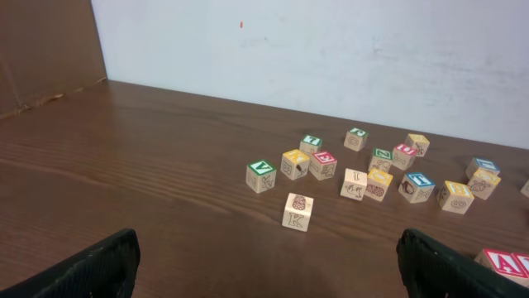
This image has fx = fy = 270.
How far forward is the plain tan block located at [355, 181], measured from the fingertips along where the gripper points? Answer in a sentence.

Along the gripper's pointing direction, the plain tan block located at [355, 181] lies ahead of the fingertips by 23.3 centimetres.

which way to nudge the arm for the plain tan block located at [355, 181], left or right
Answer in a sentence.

The side of the gripper that the plain tan block located at [355, 181] is on is the right.

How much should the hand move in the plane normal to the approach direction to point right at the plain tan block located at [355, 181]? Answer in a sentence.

The sideways and vertical offset from the gripper's axis to the plain tan block located at [355, 181] is 11.9 centimetres to the right and 12.5 centimetres down.

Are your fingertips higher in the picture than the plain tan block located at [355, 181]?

No.

